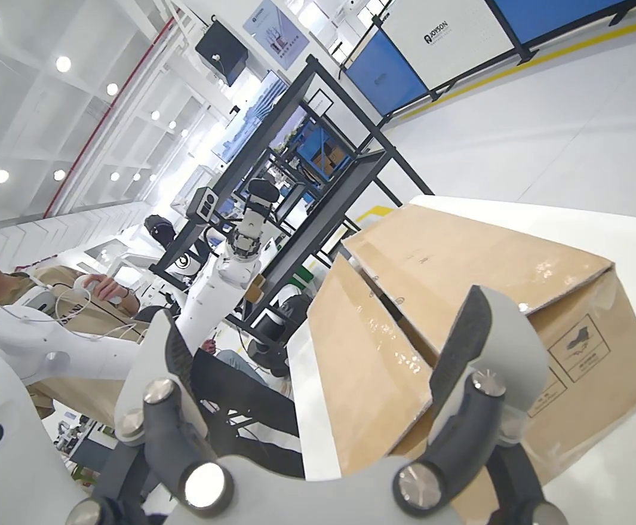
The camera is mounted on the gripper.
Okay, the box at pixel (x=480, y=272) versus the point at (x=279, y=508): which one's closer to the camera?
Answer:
The nearer one is the point at (x=279, y=508).
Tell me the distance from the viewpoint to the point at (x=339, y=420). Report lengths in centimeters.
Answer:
25.4 cm from the camera.
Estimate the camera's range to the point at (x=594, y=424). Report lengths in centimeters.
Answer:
Depth: 21.3 cm.
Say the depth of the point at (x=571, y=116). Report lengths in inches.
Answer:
I'd estimate 57.0 in.
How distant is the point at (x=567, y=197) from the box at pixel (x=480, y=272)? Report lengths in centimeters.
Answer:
Roughly 135.2 cm.
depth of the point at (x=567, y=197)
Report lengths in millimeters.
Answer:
Roughly 1174 mm.
